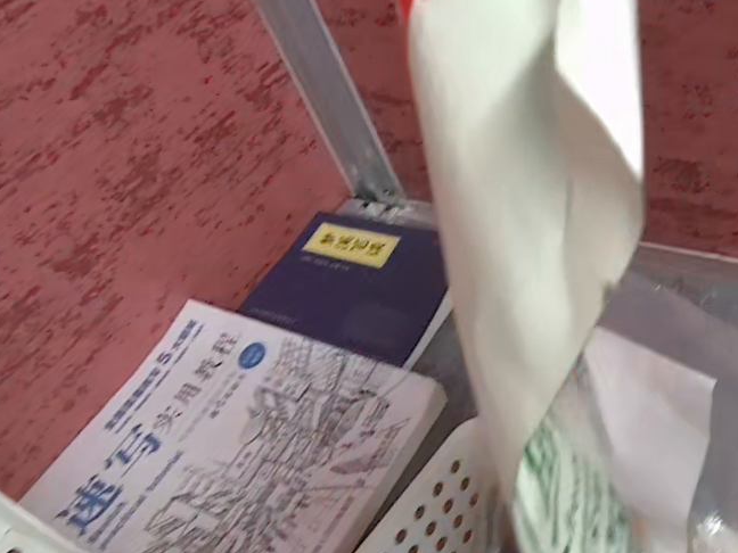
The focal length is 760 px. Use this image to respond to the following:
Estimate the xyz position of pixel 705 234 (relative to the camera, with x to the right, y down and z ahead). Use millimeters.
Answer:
(275, -33, 587)

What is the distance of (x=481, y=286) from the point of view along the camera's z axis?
108 mm

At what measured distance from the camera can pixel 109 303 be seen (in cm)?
65.7

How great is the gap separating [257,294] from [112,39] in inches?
8.12

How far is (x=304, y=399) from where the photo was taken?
585 millimetres

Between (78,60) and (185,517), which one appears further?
(78,60)

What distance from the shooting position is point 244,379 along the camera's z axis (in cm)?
62.5

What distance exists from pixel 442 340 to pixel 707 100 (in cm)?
25.6

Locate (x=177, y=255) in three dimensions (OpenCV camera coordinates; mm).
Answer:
(-143, -14, 692)

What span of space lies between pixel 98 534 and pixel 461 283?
1.744 ft

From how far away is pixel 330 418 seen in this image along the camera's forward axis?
56.4cm

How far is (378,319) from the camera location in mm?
620

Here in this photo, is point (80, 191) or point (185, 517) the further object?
point (80, 191)

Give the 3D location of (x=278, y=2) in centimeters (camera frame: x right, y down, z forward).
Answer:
(-6.5, -21.3, 69.6)

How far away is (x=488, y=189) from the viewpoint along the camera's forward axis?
0.366 feet

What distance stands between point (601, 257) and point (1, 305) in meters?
0.57

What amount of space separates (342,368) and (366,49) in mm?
273

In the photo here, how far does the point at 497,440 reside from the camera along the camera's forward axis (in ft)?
0.34

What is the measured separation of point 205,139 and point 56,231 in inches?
5.22

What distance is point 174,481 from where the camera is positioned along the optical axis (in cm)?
58.7
